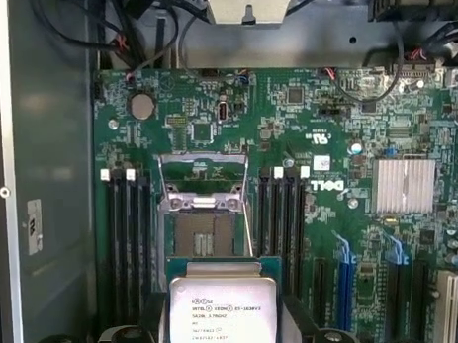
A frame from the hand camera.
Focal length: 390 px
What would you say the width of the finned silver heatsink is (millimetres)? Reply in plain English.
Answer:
Maybe 46 mm.
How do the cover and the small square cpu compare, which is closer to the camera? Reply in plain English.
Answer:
Looks like the small square cpu.
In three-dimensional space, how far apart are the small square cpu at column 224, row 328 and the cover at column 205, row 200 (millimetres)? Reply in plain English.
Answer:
Around 180 mm, point to point.
